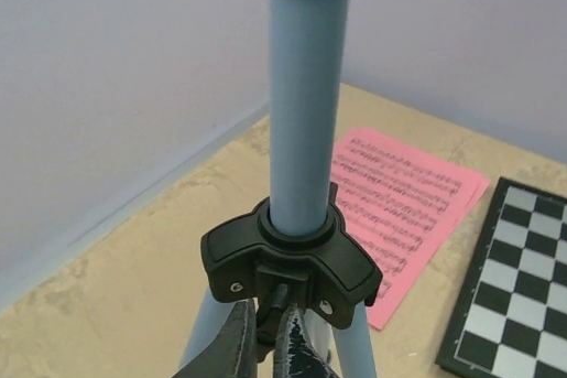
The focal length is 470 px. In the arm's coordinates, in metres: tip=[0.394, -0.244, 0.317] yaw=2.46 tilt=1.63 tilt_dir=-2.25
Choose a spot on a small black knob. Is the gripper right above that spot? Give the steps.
Small black knob: pixel (277, 300)
Going straight down, the gripper lands: below the picture
Offset right in the picture ~ 0.003 m
Offset up in the picture ~ 0.006 m
Picture right, in the arm's axes = (cos(yaw), sin(yaw)) = (cos(2.46), sin(2.46)) = (-0.777, 0.630)
Picture up, in the arm's axes = (-sin(yaw), cos(yaw)) = (-0.630, -0.777)
Move = offset right * picture right + offset up * picture up = 0.003 * (-0.777, 0.630) + 0.006 * (-0.630, -0.777) = (-0.006, -0.003) m
Goal = tip + move = (0.394, -0.244) + (-0.006, -0.003) = (0.388, -0.247) m
Distance to move = sqrt((-0.006)**2 + (-0.003)**2) = 0.007 m
Lined up (within 0.02 m)? 0.007 < 0.02, so yes
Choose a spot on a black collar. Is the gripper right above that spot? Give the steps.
Black collar: pixel (287, 257)
Going straight down, the gripper lands: below the picture
Offset right in the picture ~ 0.006 m
Offset up in the picture ~ 0.016 m
Picture right, in the arm's axes = (cos(yaw), sin(yaw)) = (cos(2.46), sin(2.46)) = (-0.777, 0.630)
Picture up, in the arm's axes = (-sin(yaw), cos(yaw)) = (-0.630, -0.777)
Move = offset right * picture right + offset up * picture up = 0.006 * (-0.777, 0.630) + 0.016 * (-0.630, -0.777) = (-0.015, -0.009) m
Goal = tip + move = (0.394, -0.244) + (-0.015, -0.009) = (0.379, -0.253) m
Distance to move = sqrt((-0.015)**2 + (-0.009)**2) = 0.017 m
Lined up (within 0.02 m)? 0.017 < 0.02, so yes
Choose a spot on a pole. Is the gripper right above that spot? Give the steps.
Pole: pixel (306, 100)
Going straight down, the gripper lands: below the picture
Offset right in the picture ~ 0.011 m
Offset up in the picture ~ 0.020 m
Picture right, in the arm's axes = (cos(yaw), sin(yaw)) = (cos(2.46), sin(2.46)) = (-0.777, 0.630)
Picture up, in the arm's axes = (-sin(yaw), cos(yaw)) = (-0.630, -0.777)
Move = offset right * picture right + offset up * picture up = 0.011 * (-0.777, 0.630) + 0.020 * (-0.630, -0.777) = (-0.021, -0.009) m
Goal = tip + move = (0.394, -0.244) + (-0.021, -0.009) = (0.373, -0.253) m
Distance to move = sqrt((-0.021)**2 + (-0.009)**2) = 0.023 m
Lined up (within 0.02 m)? 0.023 >= 0.02, so no
